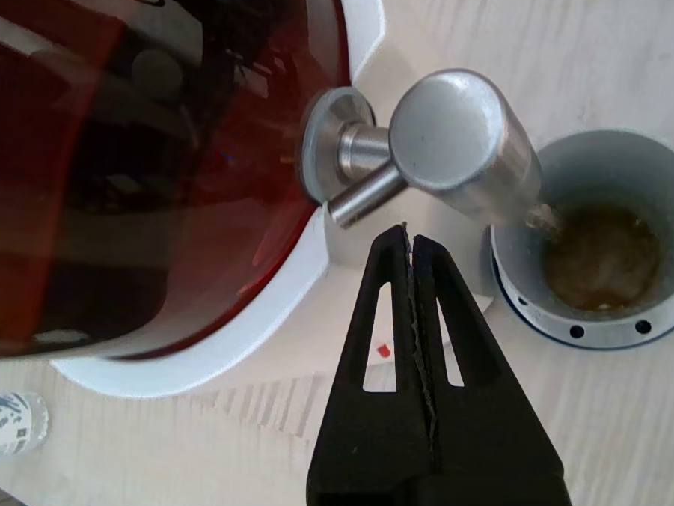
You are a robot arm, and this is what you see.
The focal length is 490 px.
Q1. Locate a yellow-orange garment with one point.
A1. No yellow-orange garment visible.

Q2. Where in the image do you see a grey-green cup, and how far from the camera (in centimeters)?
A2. (659, 176), 19.6 cm

